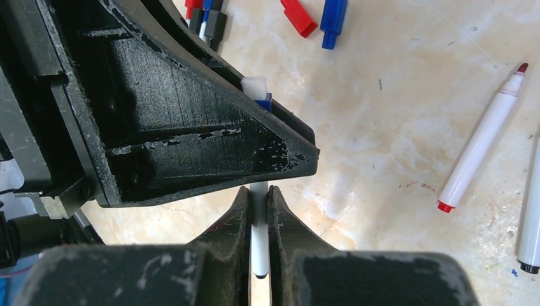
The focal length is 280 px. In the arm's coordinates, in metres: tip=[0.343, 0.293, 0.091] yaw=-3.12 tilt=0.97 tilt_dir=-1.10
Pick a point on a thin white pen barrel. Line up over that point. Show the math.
Thin white pen barrel: pixel (257, 187)
Where the gripper would land: (315, 179)
Gap right in the picture ≈ 0.009 m, ignoring height (the point only appears left of the landing spot because of the viewpoint)
Gap up in the picture ≈ 0.007 m, ignoring height (the point only appears below the landing spot because of the viewpoint)
Picture right, in the arm's axes = (cos(yaw), sin(yaw)) = (cos(-3.12), sin(-3.12)) = (-1.000, -0.022)
Picture up, in the arm's axes = (-sin(yaw), cos(yaw)) = (0.022, -1.000)
Move = gap right × picture right + gap up × picture up = 0.009 × (-1.000, -0.022) + 0.007 × (0.022, -1.000) = (-0.009, -0.007) m
New position = tip + move = (0.343, 0.293) + (-0.009, -0.007) = (0.334, 0.286) m
Distance to move = √((-0.009)² + (-0.007)²) = 0.011 m
Already lined up (within 0.02 m)? 0.011 < 0.02, so yes
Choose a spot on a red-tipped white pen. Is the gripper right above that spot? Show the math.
Red-tipped white pen: pixel (484, 135)
Where the gripper would land: (315, 179)
Gap right in the picture ≈ 0.103 m
Gap up in the picture ≈ 0.033 m
Picture right, in the arm's axes = (cos(yaw), sin(yaw)) = (cos(-3.12), sin(-3.12)) = (-1.000, -0.022)
Picture up, in the arm's axes = (-sin(yaw), cos(yaw)) = (0.022, -1.000)
Move = gap right × picture right + gap up × picture up = 0.103 × (-1.000, -0.022) + 0.033 × (0.022, -1.000) = (-0.102, -0.035) m
New position = tip + move = (0.343, 0.293) + (-0.102, -0.035) = (0.241, 0.258) m
Distance to move = √((-0.102)² + (-0.035)²) = 0.108 m
Lined up (within 0.02 m)? 0.108 ≥ 0.02, so no
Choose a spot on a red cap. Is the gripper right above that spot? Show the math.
Red cap: pixel (300, 19)
Where the gripper would land: (315, 179)
Gap right in the picture ≈ -0.006 m
Gap up in the picture ≈ 0.117 m
Picture right, in the arm's axes = (cos(yaw), sin(yaw)) = (cos(-3.12), sin(-3.12)) = (-1.000, -0.022)
Picture up, in the arm's axes = (-sin(yaw), cos(yaw)) = (0.022, -1.000)
Move = gap right × picture right + gap up × picture up = -0.006 × (-1.000, -0.022) + 0.117 × (0.022, -1.000) = (0.009, -0.117) m
New position = tip + move = (0.343, 0.293) + (0.009, -0.117) = (0.352, 0.176) m
Distance to move = √(0.009² + (-0.117)²) = 0.117 m
Lined up (within 0.02 m)? 0.117 ≥ 0.02, so no
